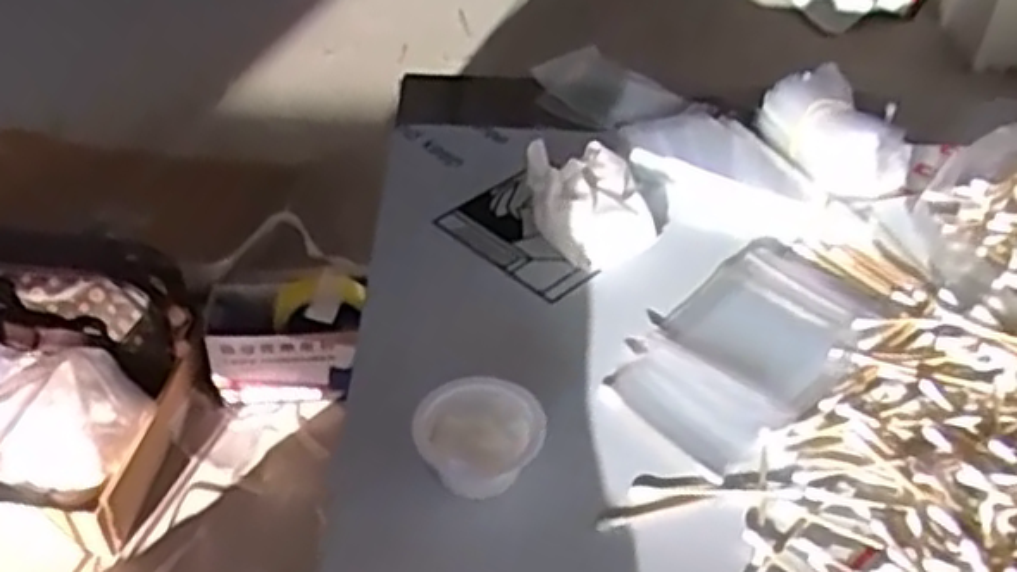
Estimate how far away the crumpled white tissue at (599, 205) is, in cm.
57.3
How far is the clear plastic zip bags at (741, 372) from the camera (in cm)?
50.7
